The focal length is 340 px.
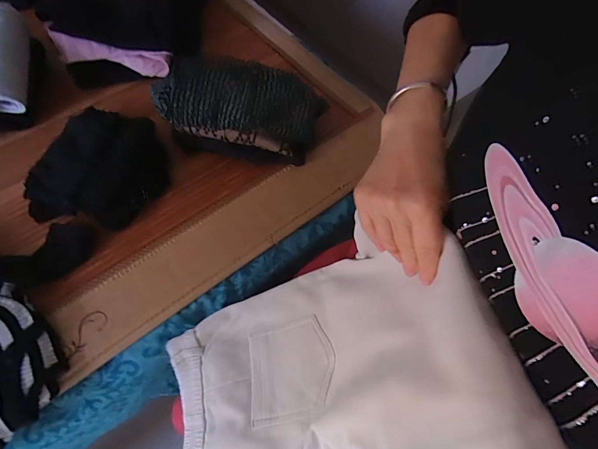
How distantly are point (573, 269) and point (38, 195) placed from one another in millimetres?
703

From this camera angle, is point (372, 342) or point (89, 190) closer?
point (372, 342)

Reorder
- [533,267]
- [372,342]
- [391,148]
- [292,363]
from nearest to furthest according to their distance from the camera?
[533,267] < [391,148] < [372,342] < [292,363]

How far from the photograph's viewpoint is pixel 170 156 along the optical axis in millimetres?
642

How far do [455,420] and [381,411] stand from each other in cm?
8.1

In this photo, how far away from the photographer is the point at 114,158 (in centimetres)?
59.7

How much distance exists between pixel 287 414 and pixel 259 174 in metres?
0.402

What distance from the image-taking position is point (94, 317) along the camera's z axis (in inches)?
19.89

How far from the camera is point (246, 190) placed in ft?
2.023

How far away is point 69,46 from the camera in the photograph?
686 mm

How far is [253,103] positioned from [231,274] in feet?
0.952

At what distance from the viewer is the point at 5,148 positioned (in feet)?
2.168

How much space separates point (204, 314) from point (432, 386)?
1.239 ft

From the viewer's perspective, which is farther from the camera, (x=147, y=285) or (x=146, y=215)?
(x=146, y=215)

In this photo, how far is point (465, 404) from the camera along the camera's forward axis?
0.216 metres

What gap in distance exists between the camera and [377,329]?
1.123 feet

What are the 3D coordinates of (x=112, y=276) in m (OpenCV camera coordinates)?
(-0.300, 0.083, 0.535)

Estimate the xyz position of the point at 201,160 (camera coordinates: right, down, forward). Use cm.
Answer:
(-18.9, -12.3, 64.2)

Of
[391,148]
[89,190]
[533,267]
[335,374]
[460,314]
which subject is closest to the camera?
[533,267]

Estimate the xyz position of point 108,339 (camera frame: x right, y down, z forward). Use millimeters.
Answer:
(-282, 170, 491)

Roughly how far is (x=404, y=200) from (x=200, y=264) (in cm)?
37.6

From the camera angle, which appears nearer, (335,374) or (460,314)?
(460,314)

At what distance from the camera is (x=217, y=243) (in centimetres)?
56.0
